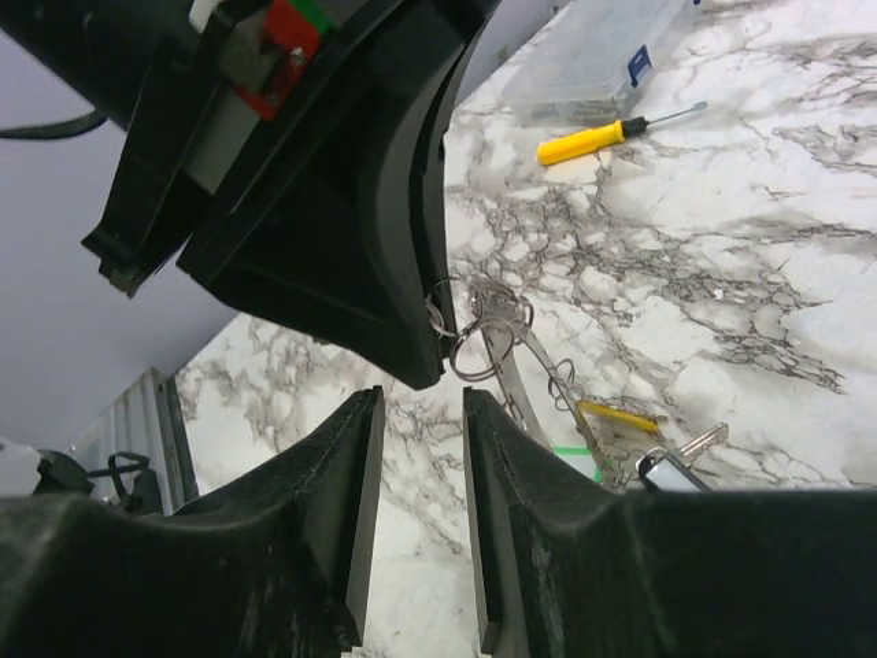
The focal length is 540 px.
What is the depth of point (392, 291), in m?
0.138
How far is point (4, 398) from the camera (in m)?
0.641
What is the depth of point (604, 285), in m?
0.387
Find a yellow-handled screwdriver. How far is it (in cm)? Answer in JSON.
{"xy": [583, 143], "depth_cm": 48.3}
